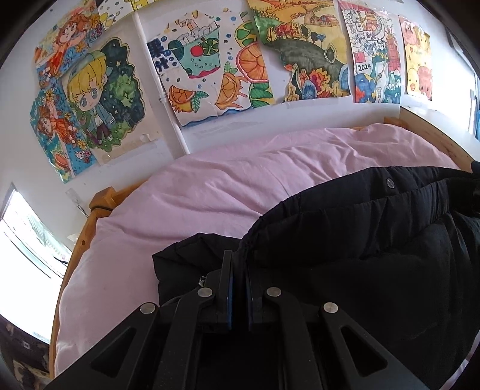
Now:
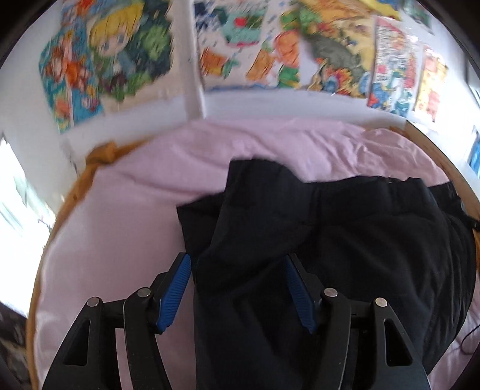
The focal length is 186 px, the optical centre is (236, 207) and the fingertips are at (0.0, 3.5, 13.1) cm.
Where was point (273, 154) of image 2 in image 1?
[246, 186]
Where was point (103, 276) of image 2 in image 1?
[102, 314]
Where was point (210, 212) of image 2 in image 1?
[176, 261]
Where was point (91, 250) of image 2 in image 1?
[93, 294]
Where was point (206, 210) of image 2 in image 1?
[173, 260]
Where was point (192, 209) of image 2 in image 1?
[163, 258]
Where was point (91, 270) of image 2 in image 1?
[93, 310]
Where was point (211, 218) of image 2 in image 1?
[178, 266]
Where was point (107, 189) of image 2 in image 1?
[103, 240]
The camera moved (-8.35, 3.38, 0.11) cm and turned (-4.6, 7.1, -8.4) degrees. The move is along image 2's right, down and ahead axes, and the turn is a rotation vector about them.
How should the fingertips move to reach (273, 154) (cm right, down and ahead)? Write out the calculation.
Match in image 1: (246, 186)
Lens distortion: small
With the camera's turn undone = (246, 186) rotated by (4.6, -7.1, 8.4) degrees = (227, 171)
Disparity in x = 227 − 273 = -46 px
Pixels from centre = 227 − 236 = -9 px
Depth = (focal length × move right − pixels from centre × move ahead) / disparity = (186 × (-8.35) − (-9) × 0.11) / (-46) = (-1553.1 − (-0.99)) / (-46) = -1552.11 / (-46) = 33.7 cm
Right of the camera ≈ 7.0 cm
Down from the camera ≈ -9.9 cm
Offset = (right, down, depth) − fingertips = (7.0, -9.9, 33.7) − (0.0, 3.5, 13.1) = (7.0, -13.4, 20.6) cm
Is that point where the fingertips would close? no
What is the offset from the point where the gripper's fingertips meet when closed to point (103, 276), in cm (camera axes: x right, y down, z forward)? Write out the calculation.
Match in image 1: (102, 314)
Lens distortion: too large to triangulate
Depth ≈ 16.4 cm
Right of the camera ≈ -15.5 cm
Down from the camera ≈ 8.1 cm
Offset = (right, down, depth) − fingertips = (-15.5, 8.1, 16.4) − (0.0, 3.5, 13.1) = (-15.5, 4.6, 3.3) cm
Is that point where the fingertips would close? no
